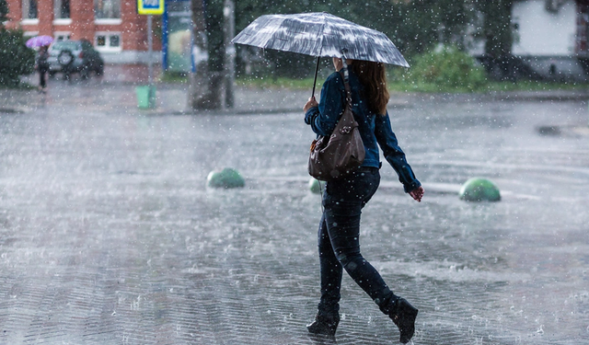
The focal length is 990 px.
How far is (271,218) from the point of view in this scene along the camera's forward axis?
9719mm

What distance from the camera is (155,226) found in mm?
9086

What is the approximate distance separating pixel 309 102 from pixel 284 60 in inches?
1567

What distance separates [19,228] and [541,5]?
43.3 metres

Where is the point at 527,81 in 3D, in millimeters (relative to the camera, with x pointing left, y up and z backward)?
(-10530, 4112, -44719)

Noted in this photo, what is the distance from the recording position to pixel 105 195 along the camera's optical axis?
11.0 metres

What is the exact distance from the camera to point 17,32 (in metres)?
33.4

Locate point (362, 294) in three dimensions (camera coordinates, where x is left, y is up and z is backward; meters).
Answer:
(-0.44, -0.80, -6.46)

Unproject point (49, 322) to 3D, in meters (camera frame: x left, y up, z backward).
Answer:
(1.37, -0.84, -5.55)

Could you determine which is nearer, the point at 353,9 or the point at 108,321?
the point at 108,321

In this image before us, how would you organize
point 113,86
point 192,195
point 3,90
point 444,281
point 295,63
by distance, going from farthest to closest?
1. point 295,63
2. point 113,86
3. point 3,90
4. point 192,195
5. point 444,281

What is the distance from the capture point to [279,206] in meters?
10.5

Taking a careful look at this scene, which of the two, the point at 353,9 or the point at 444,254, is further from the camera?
the point at 353,9

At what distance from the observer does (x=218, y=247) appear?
812 centimetres

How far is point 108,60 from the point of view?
171ft

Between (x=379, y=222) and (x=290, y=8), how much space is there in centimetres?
3342

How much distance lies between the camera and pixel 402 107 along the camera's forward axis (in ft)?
96.1

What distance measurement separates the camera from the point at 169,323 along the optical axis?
5.56 metres

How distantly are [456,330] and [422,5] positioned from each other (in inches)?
1665

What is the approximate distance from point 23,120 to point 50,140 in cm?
455

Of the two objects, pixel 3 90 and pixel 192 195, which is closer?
pixel 192 195

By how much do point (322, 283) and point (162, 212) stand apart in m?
4.72

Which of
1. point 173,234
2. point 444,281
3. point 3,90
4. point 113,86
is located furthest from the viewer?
point 113,86
